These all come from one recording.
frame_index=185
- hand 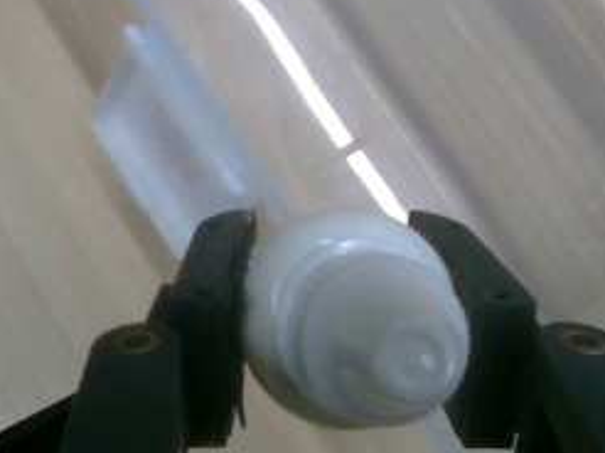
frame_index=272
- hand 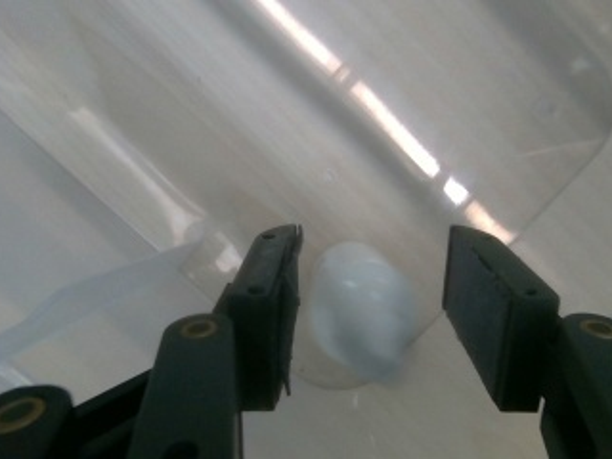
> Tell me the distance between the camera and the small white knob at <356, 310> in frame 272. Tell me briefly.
Roughly 0.170 metres from the viewpoint.
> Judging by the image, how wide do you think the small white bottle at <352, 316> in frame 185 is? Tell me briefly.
Best guess: 0.032 metres.
